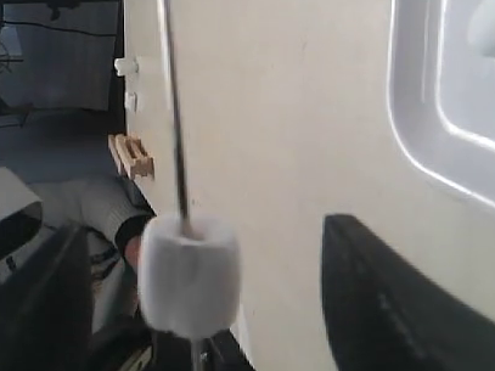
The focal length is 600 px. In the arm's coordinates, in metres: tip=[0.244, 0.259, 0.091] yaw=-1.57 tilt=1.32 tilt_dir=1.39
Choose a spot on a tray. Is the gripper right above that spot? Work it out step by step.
Tray: at (420, 80)
Spot straight below the gripper: right of the image
Error right in the image ~ -0.080 m
Error up in the image ~ 0.025 m
Image right, in the arm's axes = (cos(yaw), sin(yaw)) = (cos(-1.57), sin(-1.57)) = (0.001, -1.000)
Image up, in the arm's axes = (-sin(yaw), cos(yaw)) = (1.000, 0.001)
Move = error right * image right + error up * image up = -0.080 * (0.001, -1.000) + 0.025 * (1.000, 0.001) = (0.025, 0.080) m
New position = tip + move = (0.244, 0.259) + (0.025, 0.080) = (0.269, 0.339) m
Distance to move = sqrt(0.025**2 + 0.080**2) = 0.084 m
Lined up (within 0.02 m)? 0.084 >= 0.02, so no
